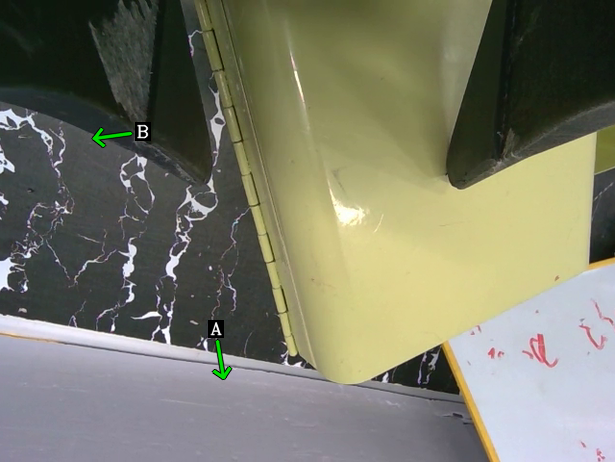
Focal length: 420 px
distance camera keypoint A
0.387 m

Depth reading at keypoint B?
0.297 m

